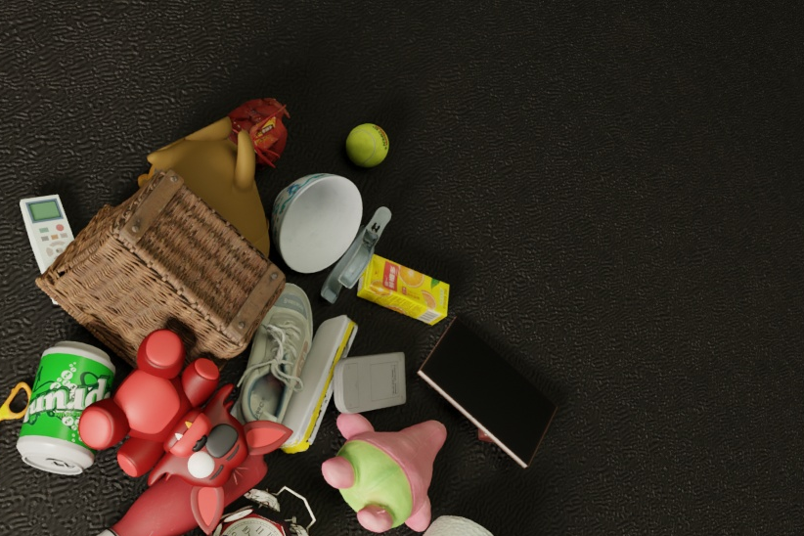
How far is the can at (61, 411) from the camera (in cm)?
104.2
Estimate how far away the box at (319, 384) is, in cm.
120.5
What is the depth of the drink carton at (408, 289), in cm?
132.6
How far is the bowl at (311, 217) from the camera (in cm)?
126.1
